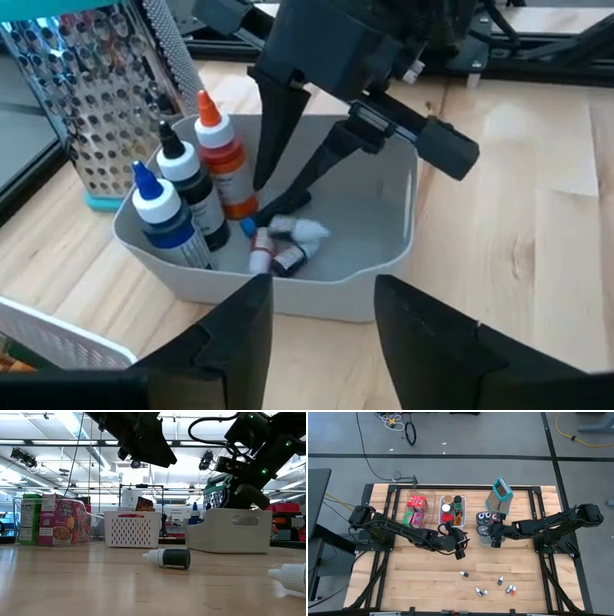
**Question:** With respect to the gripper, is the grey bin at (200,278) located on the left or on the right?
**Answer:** left

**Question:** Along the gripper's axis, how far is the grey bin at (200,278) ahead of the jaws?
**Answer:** approximately 14.5 centimeters

